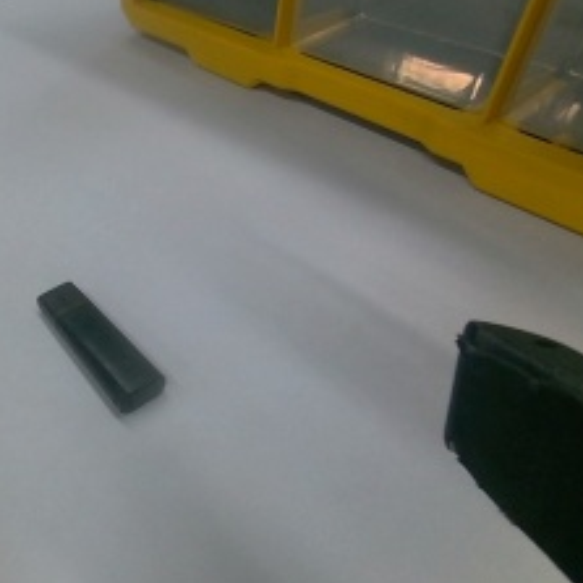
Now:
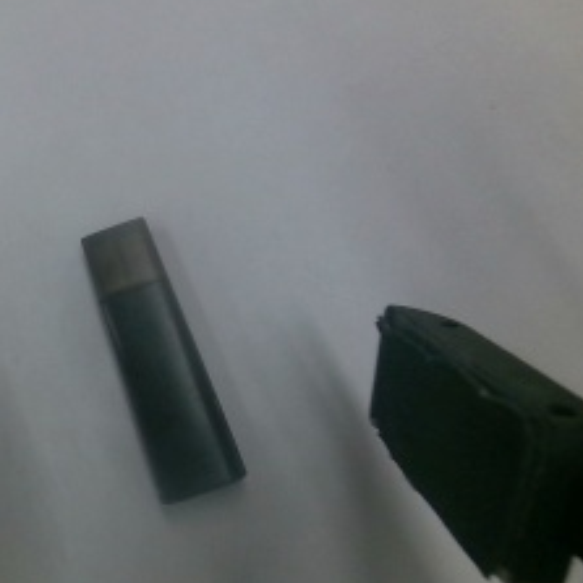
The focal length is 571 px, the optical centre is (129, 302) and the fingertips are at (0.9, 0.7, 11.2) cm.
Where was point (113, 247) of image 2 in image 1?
[56, 296]
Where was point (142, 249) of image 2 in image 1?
[73, 293]
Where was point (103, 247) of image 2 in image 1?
[50, 297]
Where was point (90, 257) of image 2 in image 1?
[43, 304]
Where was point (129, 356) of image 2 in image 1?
[79, 343]
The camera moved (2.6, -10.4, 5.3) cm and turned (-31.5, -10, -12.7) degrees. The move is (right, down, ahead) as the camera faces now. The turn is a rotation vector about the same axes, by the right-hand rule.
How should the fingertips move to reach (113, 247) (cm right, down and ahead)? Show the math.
In image 1: (56, 296)
Lens distortion: small
Without the rotation = (56, 296) rotated by (31.5, 10, 12.7) degrees = (197, -61)
Shift in y = -61 - 247 = -308 px
Pixels from centre = -61 - 302 = -363 px
Depth = (focal length * move down - pixels from centre * move ahead) / shift = (571 * (-10.4) - (-363) * 5.3) / (-308) = (-5938.4 - (-1923.9)) / (-308) = -4014.5 / (-308) = 13.0 cm
Right of the camera = (x - centre x) * depth / focal length = (113 - 129) * 13.0 / 571 = -0.4 cm
Down from the camera = (y - centre y) * depth / focal length = (247 - 302) * 13.0 / 571 = -1.3 cm
Offset = (right, down, depth) - fingertips = (-0.4, -1.3, 13.0) - (0.9, 0.7, 11.2) = (-1.3, -2.0, 1.8) cm
Between the fingers? no
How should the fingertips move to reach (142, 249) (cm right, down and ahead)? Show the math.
In image 1: (73, 293)
Lens distortion: small
Without the rotation = (73, 293) rotated by (31.5, 10, 12.7) degrees = (218, -61)
Shift in y = -61 - 249 = -310 px
Pixels from centre = -61 - 302 = -363 px
Depth = (focal length * move down - pixels from centre * move ahead) / shift = (571 * (-10.4) - (-363) * 5.3) / (-310) = (-5938.4 - (-1923.9)) / (-310) = -4014.5 / (-310) = 12.9 cm
Right of the camera = (x - centre x) * depth / focal length = (142 - 129) * 12.9 / 571 = 0.3 cm
Down from the camera = (y - centre y) * depth / focal length = (249 - 302) * 12.9 / 571 = -1.2 cm
Offset = (right, down, depth) - fingertips = (0.3, -1.2, 12.9) - (0.9, 0.7, 11.2) = (-0.6, -1.9, 1.7) cm
Between the fingers? no
